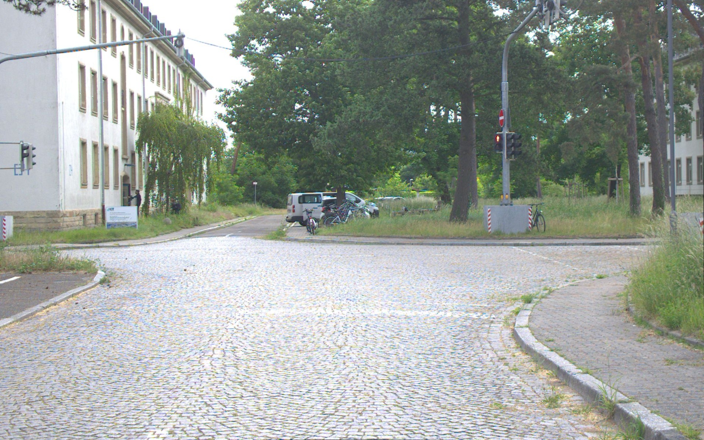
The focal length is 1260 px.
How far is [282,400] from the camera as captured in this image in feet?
30.8

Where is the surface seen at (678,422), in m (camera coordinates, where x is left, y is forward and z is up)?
(-2.09, 7.99, -1.30)

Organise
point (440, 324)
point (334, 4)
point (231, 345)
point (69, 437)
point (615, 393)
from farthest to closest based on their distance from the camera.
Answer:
1. point (334, 4)
2. point (440, 324)
3. point (231, 345)
4. point (615, 393)
5. point (69, 437)

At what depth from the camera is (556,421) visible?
8.82m

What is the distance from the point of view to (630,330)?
529 inches

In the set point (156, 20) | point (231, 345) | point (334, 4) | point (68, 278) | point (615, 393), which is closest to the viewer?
point (615, 393)

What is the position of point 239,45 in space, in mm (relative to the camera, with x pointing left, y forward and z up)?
(5365, 61541, 8290)

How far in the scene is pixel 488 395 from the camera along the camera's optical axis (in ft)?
32.2

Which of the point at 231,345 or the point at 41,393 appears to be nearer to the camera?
the point at 41,393

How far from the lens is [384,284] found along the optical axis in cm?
2131

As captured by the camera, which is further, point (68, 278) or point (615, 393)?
point (68, 278)

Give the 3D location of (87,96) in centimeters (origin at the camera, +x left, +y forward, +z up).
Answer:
(1176, 5634, 530)

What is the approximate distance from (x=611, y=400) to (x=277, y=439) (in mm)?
2409

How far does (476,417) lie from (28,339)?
749 centimetres

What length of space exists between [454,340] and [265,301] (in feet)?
16.5

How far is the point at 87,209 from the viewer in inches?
2190

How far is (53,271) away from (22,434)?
16.5 metres

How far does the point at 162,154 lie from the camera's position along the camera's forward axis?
243ft

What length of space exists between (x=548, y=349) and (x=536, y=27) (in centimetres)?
3005

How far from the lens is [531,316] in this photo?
50.3 feet

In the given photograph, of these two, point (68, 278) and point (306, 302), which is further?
point (68, 278)

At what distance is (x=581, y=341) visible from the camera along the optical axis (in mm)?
12565

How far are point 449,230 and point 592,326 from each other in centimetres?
2918
